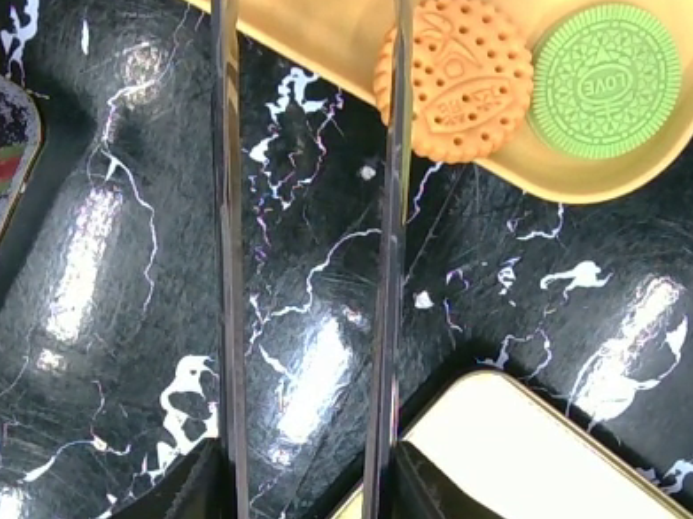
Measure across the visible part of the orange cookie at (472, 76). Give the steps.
Physical size ≈ 4.6 cm
Endpoints: (470, 161), (474, 1)
Apparent size = √((474 − 470)² + (161 − 1)²) = 160 px
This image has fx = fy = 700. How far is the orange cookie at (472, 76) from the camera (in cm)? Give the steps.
Depth = focal length × physical size ÷ apparent size = 700 × 4.6 ÷ 160 = 20.1 cm
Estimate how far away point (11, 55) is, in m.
0.229
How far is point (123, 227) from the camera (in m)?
0.247
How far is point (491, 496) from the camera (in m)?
0.272
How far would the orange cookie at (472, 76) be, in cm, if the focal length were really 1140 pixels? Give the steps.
Depth = focal length × physical size ÷ apparent size = 1140 × 4.6 ÷ 160 = 32.8 cm
